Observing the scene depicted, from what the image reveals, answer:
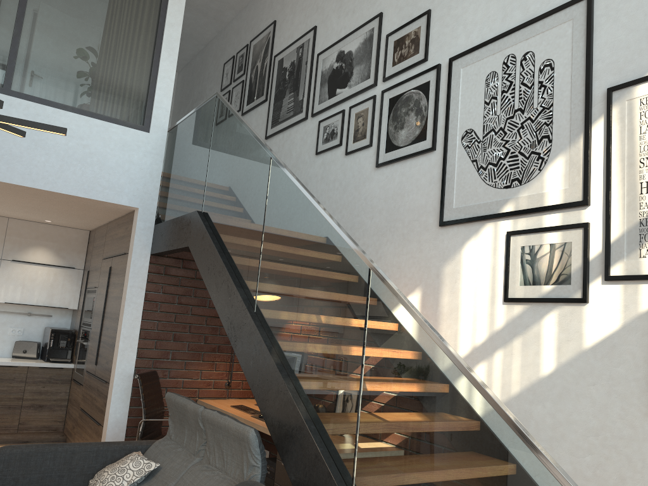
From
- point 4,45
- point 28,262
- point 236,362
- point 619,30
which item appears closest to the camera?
point 619,30

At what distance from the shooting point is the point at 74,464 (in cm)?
338

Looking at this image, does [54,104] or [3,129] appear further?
[54,104]

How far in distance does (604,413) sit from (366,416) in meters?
1.21

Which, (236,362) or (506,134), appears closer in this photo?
(506,134)

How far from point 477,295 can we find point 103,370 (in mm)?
3526

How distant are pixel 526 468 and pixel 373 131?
3303mm

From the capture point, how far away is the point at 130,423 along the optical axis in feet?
15.8

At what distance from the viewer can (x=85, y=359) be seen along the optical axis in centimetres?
639

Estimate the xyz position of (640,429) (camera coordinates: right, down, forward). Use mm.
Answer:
(1405, 827, 2489)

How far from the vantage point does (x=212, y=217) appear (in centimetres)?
403

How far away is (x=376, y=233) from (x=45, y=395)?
4.23 metres

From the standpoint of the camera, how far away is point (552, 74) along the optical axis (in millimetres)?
3165

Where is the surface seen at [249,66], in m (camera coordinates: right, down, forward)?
(-0.93, -2.18, 6.95)

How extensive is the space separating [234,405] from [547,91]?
3.48 metres

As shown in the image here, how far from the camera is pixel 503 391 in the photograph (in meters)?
3.12

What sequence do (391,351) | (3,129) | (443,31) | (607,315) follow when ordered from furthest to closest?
(443,31) > (607,315) > (3,129) > (391,351)

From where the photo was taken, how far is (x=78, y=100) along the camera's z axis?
15.9ft

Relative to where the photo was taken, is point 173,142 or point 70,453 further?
point 173,142

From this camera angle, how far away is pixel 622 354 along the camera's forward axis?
2.61 meters

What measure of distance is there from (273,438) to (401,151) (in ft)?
7.61

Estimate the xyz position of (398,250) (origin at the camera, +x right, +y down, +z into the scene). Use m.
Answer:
(0.54, 0.06, 4.05)

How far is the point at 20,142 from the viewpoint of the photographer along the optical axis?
14.8 feet
